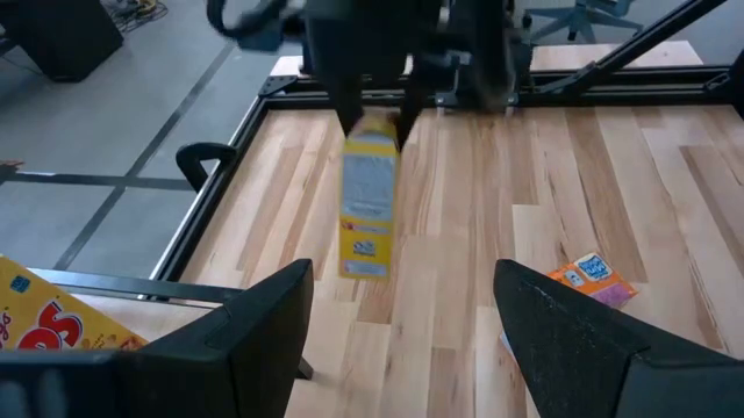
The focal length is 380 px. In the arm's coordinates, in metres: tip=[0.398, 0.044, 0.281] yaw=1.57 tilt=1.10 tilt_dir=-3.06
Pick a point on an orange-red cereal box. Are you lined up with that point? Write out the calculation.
Orange-red cereal box: at (587, 274)
Where the gripper would land if lowered straight down: below the image
Gap right in the image ≈ 0.123 m
Gap up in the image ≈ 0.094 m
Image right, in the arm's axes = (cos(yaw), sin(yaw)) = (cos(1.57), sin(1.57)) = (0.001, 1.000)
Image up, in the arm's axes = (-sin(yaw), cos(yaw)) = (-1.000, 0.001)
Move = gap right * image right + gap up * image up = 0.123 * (0.001, 1.000) + 0.094 * (-1.000, 0.001) = (-0.094, 0.123) m
New position = tip + move = (0.398, 0.044) + (-0.094, 0.123) = (0.304, 0.167) m
Distance to move = sqrt((-0.094)^2 + 0.123^2) = 0.155 m
Lined up (within 0.02 m)? 0.155 >= 0.02, so no
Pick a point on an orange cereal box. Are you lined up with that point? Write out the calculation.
Orange cereal box: at (48, 321)
Where the gripper would land if lowered straight down: below the image
Gap right in the image ≈ -0.184 m
Gap up in the image ≈ 0.026 m
Image right, in the arm's axes = (cos(yaw), sin(yaw)) = (cos(1.57), sin(1.57)) = (0.001, 1.000)
Image up, in the arm's axes = (-sin(yaw), cos(yaw)) = (-1.000, 0.001)
Move = gap right * image right + gap up * image up = -0.184 * (0.001, 1.000) + 0.026 * (-1.000, 0.001) = (-0.026, -0.184) m
New position = tip + move = (0.398, 0.044) + (-0.026, -0.184) = (0.372, -0.140) m
Distance to move = sqrt((-0.026)^2 + (-0.184)^2) = 0.186 m
Lined up (within 0.02 m)? 0.186 >= 0.02, so no
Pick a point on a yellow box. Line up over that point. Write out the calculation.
Yellow box: at (370, 150)
Where the gripper would land if lowered straight down: below the image
Gap right in the image ≈ -0.022 m
Gap up in the image ≈ 0.135 m
Image right, in the arm's axes = (cos(yaw), sin(yaw)) = (cos(1.57), sin(1.57)) = (0.001, 1.000)
Image up, in the arm's axes = (-sin(yaw), cos(yaw)) = (-1.000, 0.001)
Move = gap right * image right + gap up * image up = -0.022 * (0.001, 1.000) + 0.135 * (-1.000, 0.001) = (-0.135, -0.022) m
New position = tip + move = (0.398, 0.044) + (-0.135, -0.022) = (0.263, 0.022) m
Distance to move = sqrt((-0.135)^2 + (-0.022)^2) = 0.137 m
Lined up before the move (within 0.02 m)? 0.137 >= 0.02, so no
